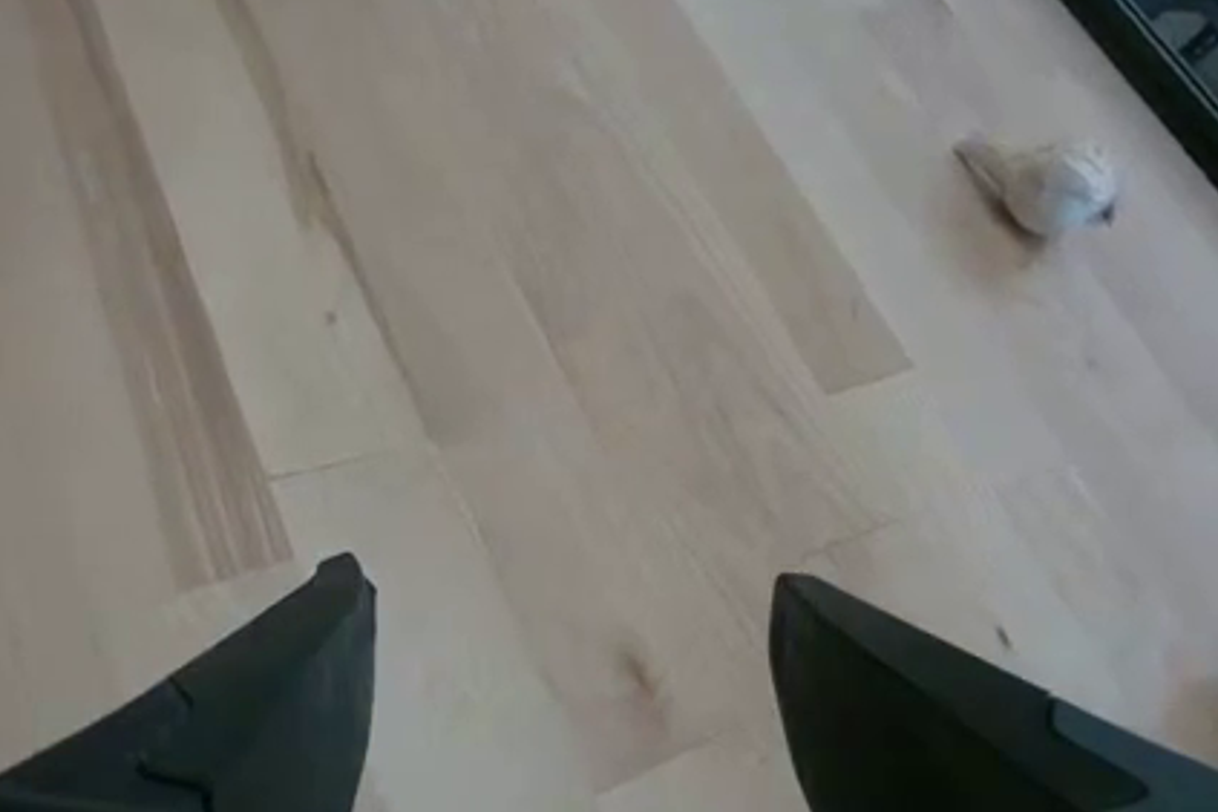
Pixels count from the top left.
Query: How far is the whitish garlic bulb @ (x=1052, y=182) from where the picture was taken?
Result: 38.0 centimetres
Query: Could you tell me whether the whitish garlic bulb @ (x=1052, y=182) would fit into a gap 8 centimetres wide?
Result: yep
